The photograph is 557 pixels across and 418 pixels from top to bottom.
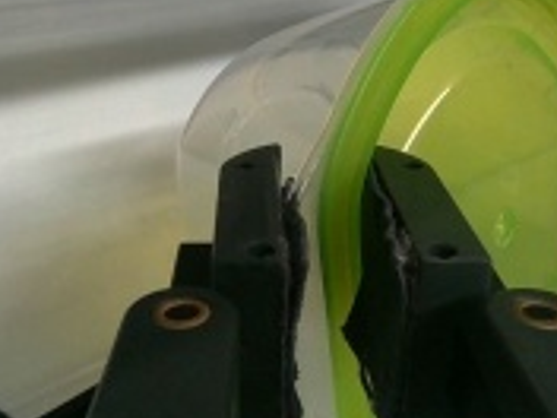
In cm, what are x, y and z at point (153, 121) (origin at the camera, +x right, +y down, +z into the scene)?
(-3.9, -2.7, 21.3)

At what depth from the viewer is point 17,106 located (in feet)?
0.64

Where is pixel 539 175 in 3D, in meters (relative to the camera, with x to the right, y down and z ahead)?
(0.059, -0.008, 0.157)

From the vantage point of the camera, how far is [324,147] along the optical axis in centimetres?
10.3

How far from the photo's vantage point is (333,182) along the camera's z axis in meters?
0.10

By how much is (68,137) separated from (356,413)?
0.408 feet

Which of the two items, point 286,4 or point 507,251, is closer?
point 507,251

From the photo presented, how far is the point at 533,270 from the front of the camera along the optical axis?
0.16m

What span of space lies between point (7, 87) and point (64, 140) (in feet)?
0.08

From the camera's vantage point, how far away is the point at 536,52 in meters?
0.16

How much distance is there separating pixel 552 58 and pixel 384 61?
7.5cm

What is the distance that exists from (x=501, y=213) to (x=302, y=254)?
7.4 centimetres

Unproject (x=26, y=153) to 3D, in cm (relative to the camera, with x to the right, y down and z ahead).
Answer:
(-6.9, -1.5, 18.6)

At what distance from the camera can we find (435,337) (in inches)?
3.17

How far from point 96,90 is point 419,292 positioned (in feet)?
0.52

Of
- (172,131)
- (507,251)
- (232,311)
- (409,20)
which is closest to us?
(232,311)

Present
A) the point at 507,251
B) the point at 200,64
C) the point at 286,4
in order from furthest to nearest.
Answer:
the point at 286,4 > the point at 200,64 > the point at 507,251

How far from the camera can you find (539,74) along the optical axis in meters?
0.16

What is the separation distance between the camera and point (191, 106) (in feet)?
0.73

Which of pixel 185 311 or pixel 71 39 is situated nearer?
pixel 185 311

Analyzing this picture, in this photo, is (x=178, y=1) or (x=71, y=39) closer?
(x=71, y=39)

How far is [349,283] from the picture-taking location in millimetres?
102

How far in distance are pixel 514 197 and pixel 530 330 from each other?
8.8cm
